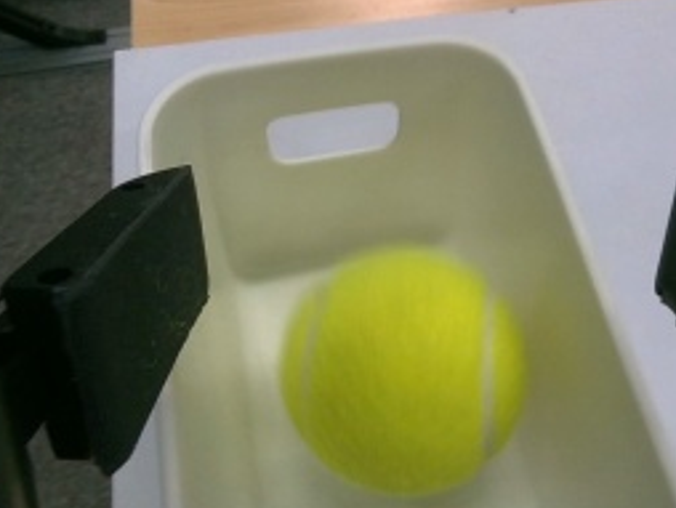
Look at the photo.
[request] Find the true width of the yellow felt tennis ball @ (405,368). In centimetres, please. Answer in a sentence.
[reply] To grasp the yellow felt tennis ball @ (405,368), the gripper must open about 6.8 centimetres.
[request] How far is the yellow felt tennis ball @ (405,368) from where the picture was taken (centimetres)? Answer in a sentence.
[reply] The yellow felt tennis ball @ (405,368) lies at roughly 15.0 centimetres from the camera.
